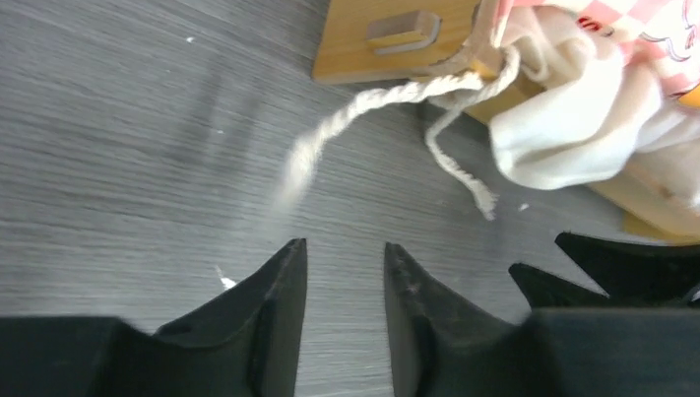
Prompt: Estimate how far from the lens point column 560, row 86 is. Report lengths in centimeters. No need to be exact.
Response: 18 cm

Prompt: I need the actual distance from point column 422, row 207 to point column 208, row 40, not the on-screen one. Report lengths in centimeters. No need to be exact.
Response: 18 cm

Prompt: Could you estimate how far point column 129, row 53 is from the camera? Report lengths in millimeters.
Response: 186 mm

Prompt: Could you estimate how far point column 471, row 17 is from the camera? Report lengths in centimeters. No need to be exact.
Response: 16 cm

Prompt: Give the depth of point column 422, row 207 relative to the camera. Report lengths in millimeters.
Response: 314 mm

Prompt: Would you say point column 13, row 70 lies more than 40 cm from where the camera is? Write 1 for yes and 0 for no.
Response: 0

